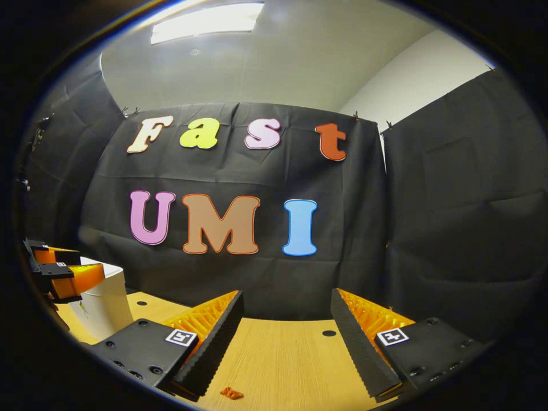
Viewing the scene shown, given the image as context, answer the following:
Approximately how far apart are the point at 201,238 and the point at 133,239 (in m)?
0.40

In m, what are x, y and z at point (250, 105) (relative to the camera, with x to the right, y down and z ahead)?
(-0.172, -0.825, 1.178)

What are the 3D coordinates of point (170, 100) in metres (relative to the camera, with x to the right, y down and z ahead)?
(-1.834, -2.155, 2.451)

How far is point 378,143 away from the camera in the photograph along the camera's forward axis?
108.6 cm

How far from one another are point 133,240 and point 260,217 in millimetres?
701

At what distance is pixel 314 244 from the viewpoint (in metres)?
0.85

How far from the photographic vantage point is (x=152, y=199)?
33.24 inches

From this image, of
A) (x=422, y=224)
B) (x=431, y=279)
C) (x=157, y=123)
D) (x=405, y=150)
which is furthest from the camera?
(x=157, y=123)

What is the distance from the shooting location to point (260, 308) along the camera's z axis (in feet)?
2.48

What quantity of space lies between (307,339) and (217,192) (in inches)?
32.82

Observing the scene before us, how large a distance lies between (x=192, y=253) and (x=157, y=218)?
0.28m

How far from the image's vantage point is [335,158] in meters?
1.04

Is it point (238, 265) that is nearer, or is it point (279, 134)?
point (238, 265)

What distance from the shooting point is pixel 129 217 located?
80.6 centimetres

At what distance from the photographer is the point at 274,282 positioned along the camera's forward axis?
79.2 cm

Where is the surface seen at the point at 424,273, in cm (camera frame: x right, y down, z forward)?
(66.9, 32.0, 58.0)

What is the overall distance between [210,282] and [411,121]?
1.56m

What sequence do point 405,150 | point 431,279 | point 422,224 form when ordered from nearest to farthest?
point 431,279
point 422,224
point 405,150

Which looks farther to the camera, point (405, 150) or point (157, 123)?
point (157, 123)

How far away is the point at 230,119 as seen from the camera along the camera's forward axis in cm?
110.4

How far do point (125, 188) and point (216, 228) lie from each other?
661 millimetres

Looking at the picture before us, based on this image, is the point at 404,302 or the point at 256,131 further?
the point at 256,131

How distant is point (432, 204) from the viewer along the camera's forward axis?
646 mm
